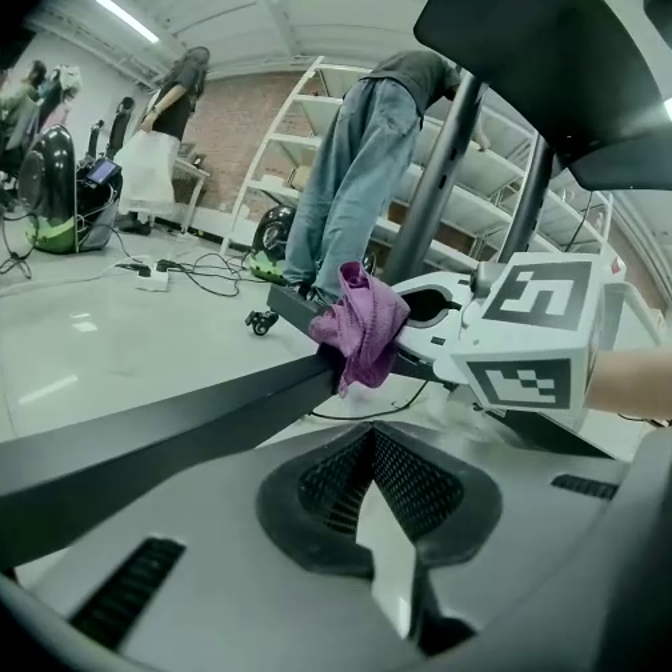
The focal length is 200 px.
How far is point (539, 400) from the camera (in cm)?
9.0
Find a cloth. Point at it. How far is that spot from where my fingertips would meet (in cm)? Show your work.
Where the fingertips would meet: pixel (379, 417), depth ≈ 11.0 cm
Cloth: pixel (362, 323), depth ≈ 15.4 cm
Forward = object depth − fingertip depth = 15.4 − 11.0 = 4.4 cm
Right of the fingertips ≈ -1.1 cm
Down from the fingertips ≈ -5.4 cm
Straight-line distance = √(forward² + right² + down²) = √(4.4² + (-1.1)² + (-5.4)²) = 7.1 cm
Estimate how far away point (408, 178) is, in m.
1.243
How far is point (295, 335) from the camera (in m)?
0.531
